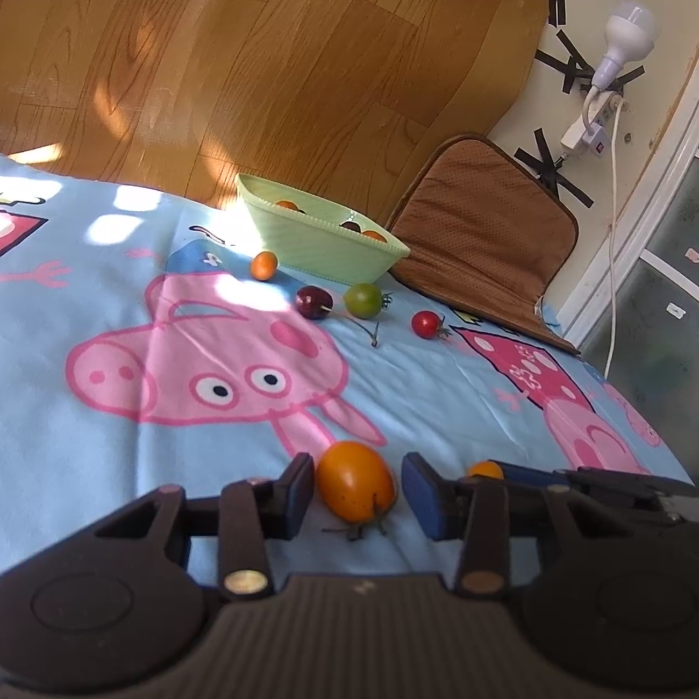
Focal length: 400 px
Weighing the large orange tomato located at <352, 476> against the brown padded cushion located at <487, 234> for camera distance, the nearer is the large orange tomato.
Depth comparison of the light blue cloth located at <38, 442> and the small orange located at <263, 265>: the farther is the small orange.
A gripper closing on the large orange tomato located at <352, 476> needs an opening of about 0.034 metres.
